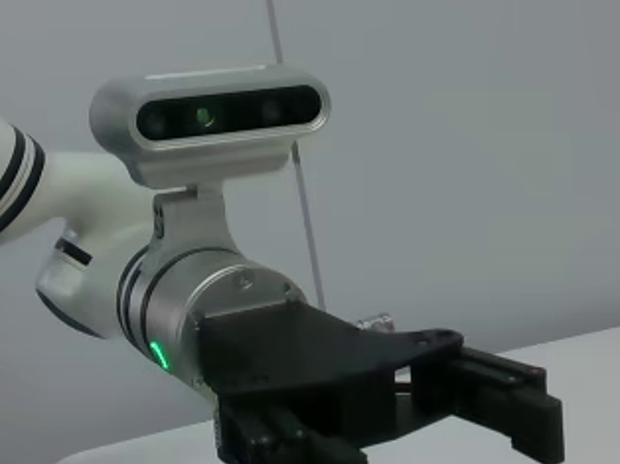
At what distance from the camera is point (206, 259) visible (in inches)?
18.06

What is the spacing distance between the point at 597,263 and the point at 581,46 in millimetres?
166

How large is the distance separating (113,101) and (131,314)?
0.103 m

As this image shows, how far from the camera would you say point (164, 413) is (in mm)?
865

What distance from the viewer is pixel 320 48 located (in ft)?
2.796

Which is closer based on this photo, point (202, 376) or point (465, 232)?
point (202, 376)

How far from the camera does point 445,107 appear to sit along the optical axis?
87.7cm

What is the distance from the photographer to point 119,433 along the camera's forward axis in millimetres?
860

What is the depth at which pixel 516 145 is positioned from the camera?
2.925 ft

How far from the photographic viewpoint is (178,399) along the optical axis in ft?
2.840

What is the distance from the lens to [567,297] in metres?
0.917

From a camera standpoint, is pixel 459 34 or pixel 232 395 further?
pixel 459 34

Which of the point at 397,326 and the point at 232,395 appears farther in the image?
the point at 397,326

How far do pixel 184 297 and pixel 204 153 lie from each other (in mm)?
56

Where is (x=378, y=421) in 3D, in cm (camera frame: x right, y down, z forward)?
(2.2, 6.1, 38.5)

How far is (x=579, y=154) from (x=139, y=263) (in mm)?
506

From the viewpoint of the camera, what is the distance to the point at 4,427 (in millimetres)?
847

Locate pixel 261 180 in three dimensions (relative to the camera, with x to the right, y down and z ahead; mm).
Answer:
(-35, -37, 862)

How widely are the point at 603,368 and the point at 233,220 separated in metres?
0.279

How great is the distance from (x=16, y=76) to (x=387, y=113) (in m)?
0.264

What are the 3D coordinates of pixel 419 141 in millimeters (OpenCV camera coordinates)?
(81, -67, 877)
